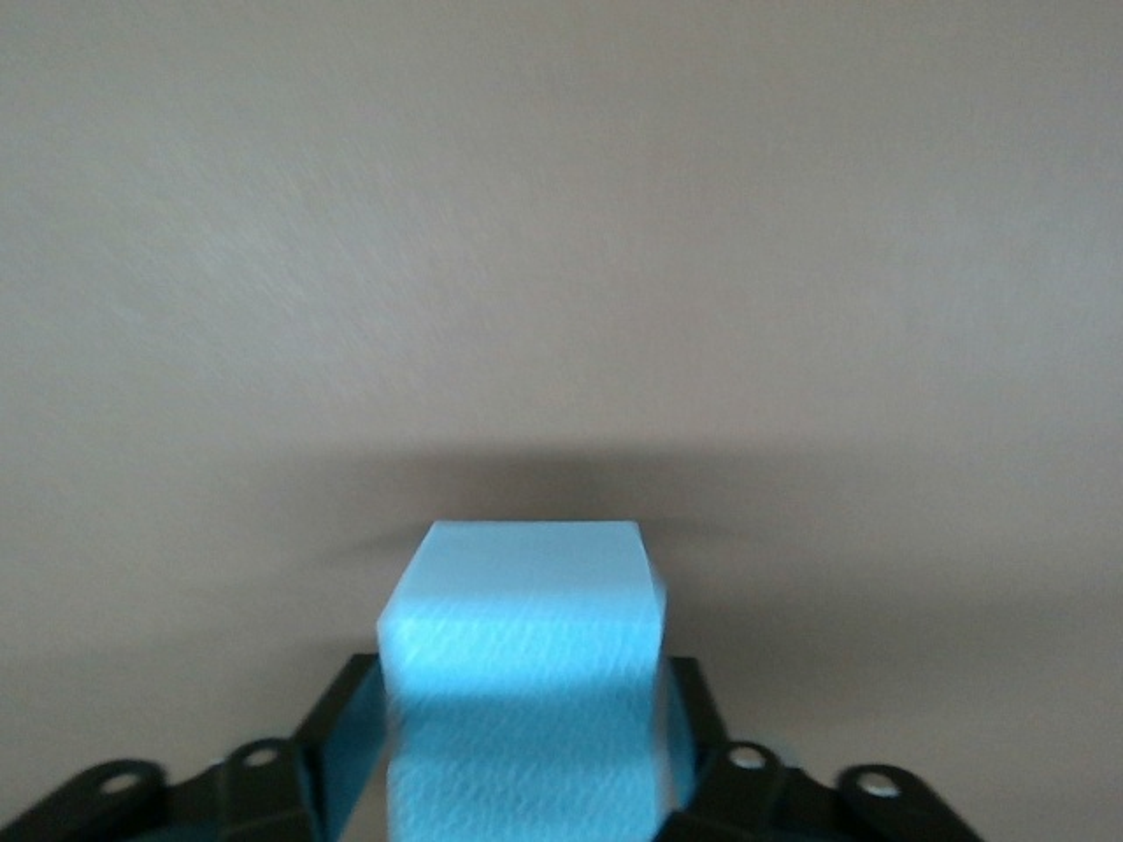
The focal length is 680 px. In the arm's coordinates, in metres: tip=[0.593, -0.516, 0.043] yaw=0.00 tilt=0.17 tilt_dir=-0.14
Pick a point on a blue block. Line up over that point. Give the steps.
Blue block: at (522, 616)
Going straight down, the gripper lands at: (524, 685)
Gap right in the picture ≈ -0.001 m
Gap up in the picture ≈ 0.024 m
Picture right, in the arm's axes = (cos(yaw), sin(yaw)) = (cos(0.00), sin(0.00)) = (1.000, 0.000)
Picture up, in the arm's axes = (-sin(yaw), cos(yaw)) = (0.000, 1.000)
Move = gap right · picture right + gap up · picture up = -0.001 · (1.000, 0.000) + 0.024 · (0.000, 1.000) = (-0.001, 0.024) m
Target = tip + move = (0.593, -0.516) + (-0.001, 0.024) = (0.592, -0.492) m
Length of the move = √((-0.001)² + 0.024²) = 0.024 m
Already lined up (within 0.02 m)? 0.024 ≥ 0.02, so no
